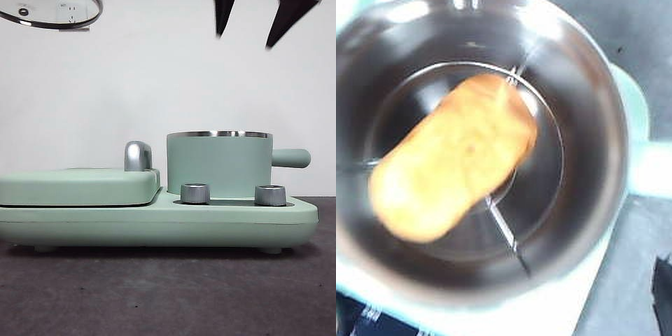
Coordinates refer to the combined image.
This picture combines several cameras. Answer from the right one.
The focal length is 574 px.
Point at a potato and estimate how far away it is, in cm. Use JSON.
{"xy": [453, 155], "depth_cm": 26.1}
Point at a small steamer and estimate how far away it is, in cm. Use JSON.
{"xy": [581, 96], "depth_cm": 26.3}
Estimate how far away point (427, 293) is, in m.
0.25
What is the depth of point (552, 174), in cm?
27.6
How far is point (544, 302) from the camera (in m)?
0.33
